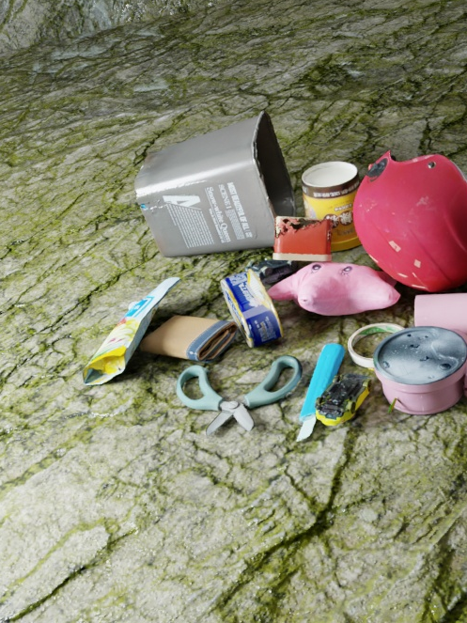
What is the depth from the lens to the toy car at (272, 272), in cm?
134.6
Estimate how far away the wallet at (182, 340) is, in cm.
121.6
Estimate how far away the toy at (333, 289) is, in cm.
122.1
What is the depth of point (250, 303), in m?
1.20
